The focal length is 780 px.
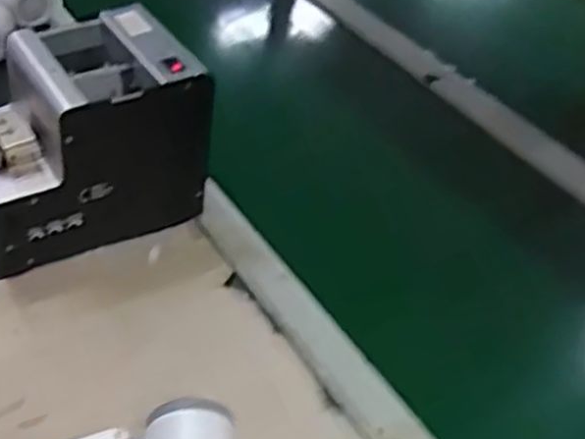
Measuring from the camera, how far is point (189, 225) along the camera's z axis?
663mm

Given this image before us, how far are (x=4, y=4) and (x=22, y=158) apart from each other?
0.334 m

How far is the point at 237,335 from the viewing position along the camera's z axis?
0.583 metres

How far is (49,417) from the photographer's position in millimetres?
507

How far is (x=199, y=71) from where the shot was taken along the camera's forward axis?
0.585m

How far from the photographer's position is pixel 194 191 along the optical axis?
0.652 metres

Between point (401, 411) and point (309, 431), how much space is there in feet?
0.250

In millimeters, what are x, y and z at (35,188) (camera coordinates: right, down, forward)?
(-190, -25, 556)

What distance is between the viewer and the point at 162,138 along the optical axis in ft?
1.948

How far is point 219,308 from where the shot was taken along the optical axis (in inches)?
23.59

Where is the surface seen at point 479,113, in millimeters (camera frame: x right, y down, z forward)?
(187, -108, 889)

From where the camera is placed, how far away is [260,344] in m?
0.580

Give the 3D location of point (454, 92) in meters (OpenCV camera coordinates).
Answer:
(0.165, -0.132, 0.901)

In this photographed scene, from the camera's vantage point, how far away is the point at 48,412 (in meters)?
0.509
